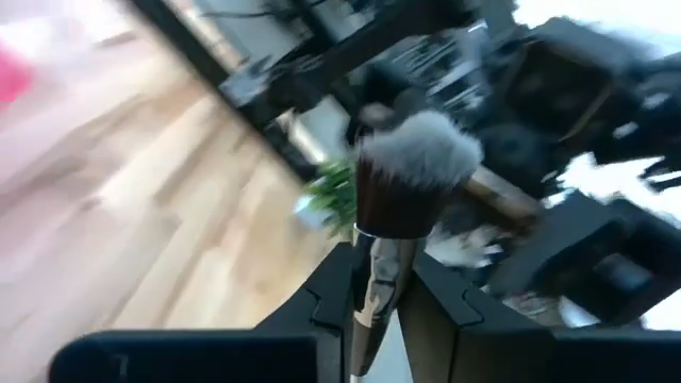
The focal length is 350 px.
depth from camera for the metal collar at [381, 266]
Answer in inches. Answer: 2.9 in
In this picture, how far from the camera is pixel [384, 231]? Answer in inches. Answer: 2.7 in
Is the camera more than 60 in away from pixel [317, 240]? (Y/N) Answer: N
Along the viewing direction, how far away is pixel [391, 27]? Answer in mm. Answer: 500 mm
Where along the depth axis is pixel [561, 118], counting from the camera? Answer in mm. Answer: 177 mm
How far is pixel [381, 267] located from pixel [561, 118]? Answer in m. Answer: 0.157 m
